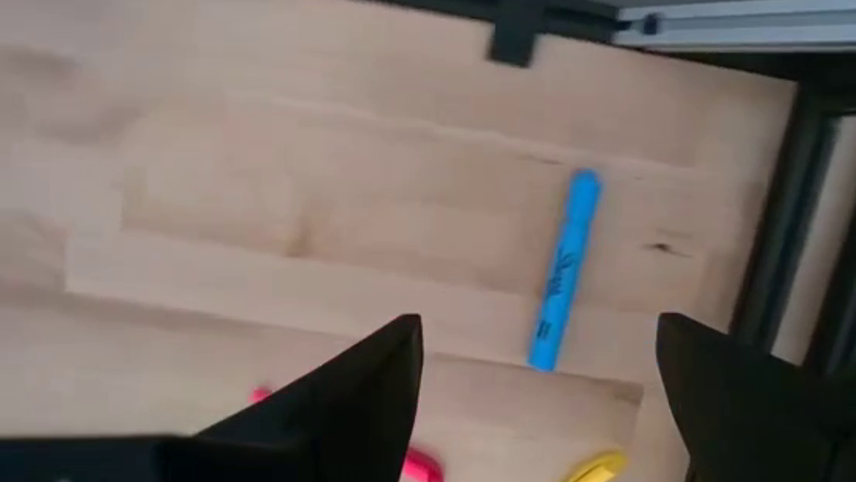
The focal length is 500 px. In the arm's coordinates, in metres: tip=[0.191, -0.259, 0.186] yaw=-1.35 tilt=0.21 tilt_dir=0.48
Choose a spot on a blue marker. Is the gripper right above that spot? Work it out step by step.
Blue marker: pixel (585, 186)
Where the gripper would land: (535, 236)
Gap right in the picture ~ 0.028 m
Gap up in the picture ~ 0.031 m
Picture right, in the arm's axes = (cos(yaw), sin(yaw)) = (cos(-1.35), sin(-1.35)) = (0.219, -0.976)
Picture up, in the arm's axes = (-sin(yaw), cos(yaw)) = (0.976, 0.219)
Move = gap right * picture right + gap up * picture up = 0.028 * (0.219, -0.976) + 0.031 * (0.976, 0.219) = (0.036, -0.021) m
Target = tip + move = (0.191, -0.259) + (0.036, -0.021) = (0.227, -0.280) m
Distance to move = sqrt(0.036**2 + (-0.021)**2) = 0.042 m
Lined up (within 0.02 m)? 0.042 >= 0.02, so no
